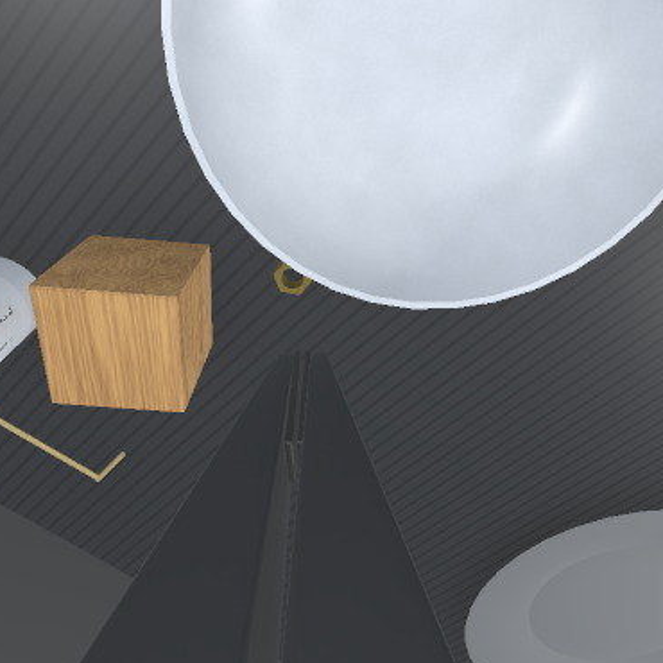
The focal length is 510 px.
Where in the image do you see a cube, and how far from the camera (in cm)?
(126, 323), 19.8 cm

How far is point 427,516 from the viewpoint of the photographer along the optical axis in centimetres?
33.6

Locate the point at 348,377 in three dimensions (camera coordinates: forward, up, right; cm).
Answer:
(28.0, -2.4, 1.0)

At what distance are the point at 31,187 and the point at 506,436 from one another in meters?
0.280

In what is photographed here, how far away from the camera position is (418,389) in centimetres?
28.4

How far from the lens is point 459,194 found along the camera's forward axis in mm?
217

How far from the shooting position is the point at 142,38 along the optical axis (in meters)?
0.194

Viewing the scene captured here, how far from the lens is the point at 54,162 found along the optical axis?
22.0cm

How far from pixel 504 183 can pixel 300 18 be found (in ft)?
0.352

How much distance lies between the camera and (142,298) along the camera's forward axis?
0.630ft

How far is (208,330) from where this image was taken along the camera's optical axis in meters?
0.256

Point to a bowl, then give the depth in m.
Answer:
(459, 18), 0.185 m

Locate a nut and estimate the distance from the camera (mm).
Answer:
(289, 284), 246 mm

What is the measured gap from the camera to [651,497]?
0.324 metres

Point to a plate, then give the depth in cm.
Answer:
(637, 610), 37.7 cm

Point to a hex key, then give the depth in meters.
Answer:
(52, 450), 0.308 meters

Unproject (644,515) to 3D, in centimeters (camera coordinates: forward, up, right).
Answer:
(31.0, -10.7, 18.6)
